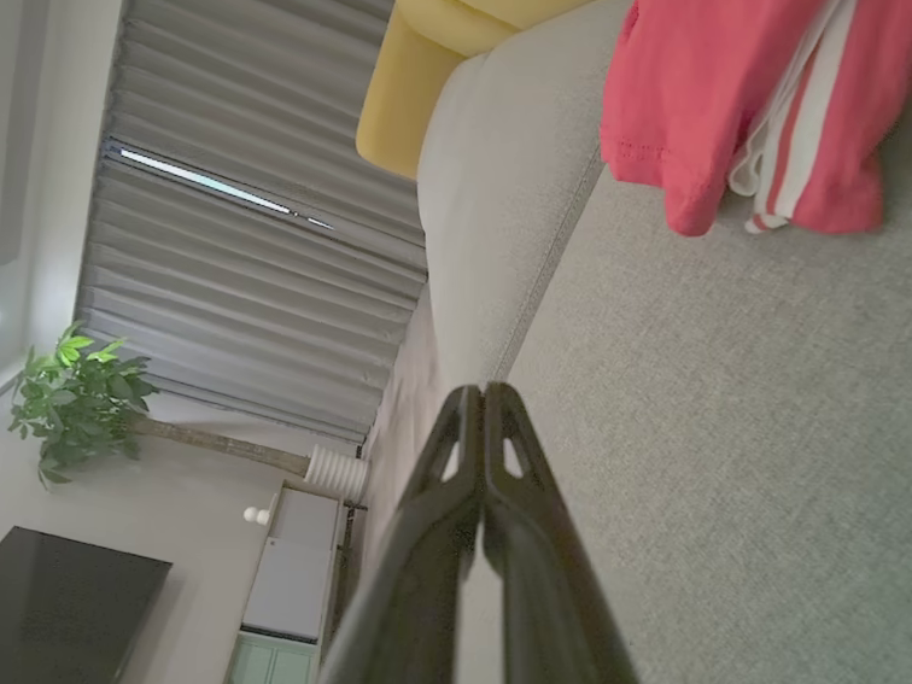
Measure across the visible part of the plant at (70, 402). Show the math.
True size ≈ 67.8 cm
Edge pixels: (12, 422), (143, 378)
Size in pixels = sqrt((143 - 12)^2 + (422 - 378)^2) = 138 px
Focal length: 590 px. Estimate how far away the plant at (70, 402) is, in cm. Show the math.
Distance = focal length * true size / size in pixels = 590 * 67.8 / 138 = 289.9 cm
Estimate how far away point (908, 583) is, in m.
0.13
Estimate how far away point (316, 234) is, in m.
3.69
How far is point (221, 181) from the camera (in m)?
3.50
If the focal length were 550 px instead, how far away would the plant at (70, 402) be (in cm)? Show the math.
Distance = focal length * true size / size in pixels = 550 * 67.8 / 138 = 270.2 cm
